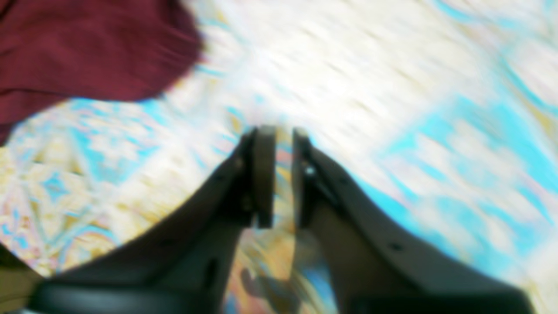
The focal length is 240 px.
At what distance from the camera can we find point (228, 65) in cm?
16.5

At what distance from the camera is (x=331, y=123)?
0.146 meters

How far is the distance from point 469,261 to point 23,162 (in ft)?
1.195

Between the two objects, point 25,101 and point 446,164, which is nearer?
point 446,164

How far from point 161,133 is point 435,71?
18.4 centimetres

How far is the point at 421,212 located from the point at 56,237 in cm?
29.1

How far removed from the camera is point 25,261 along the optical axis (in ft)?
0.728

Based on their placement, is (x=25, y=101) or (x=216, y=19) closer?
(x=216, y=19)

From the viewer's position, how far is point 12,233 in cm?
22.9

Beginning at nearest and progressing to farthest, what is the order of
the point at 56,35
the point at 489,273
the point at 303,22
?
the point at 489,273 → the point at 303,22 → the point at 56,35

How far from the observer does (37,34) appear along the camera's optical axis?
20.8 centimetres

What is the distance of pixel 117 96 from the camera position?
7.48 inches

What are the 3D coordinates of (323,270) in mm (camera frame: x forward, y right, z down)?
(146, 27, 69)

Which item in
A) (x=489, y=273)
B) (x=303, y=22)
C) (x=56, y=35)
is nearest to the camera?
(x=489, y=273)

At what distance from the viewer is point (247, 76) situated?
0.530 feet

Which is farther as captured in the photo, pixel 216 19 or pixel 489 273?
pixel 216 19

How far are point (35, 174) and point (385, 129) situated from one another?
30.2 cm

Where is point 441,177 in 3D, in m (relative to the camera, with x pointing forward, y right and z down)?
(0.129, 0.089, 0.011)

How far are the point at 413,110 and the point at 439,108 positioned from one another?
0.013 m

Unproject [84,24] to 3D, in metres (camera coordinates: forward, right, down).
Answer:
(0.197, -0.162, -0.111)

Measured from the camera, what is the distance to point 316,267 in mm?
147

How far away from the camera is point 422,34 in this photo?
0.133 m

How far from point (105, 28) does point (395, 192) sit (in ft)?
0.811
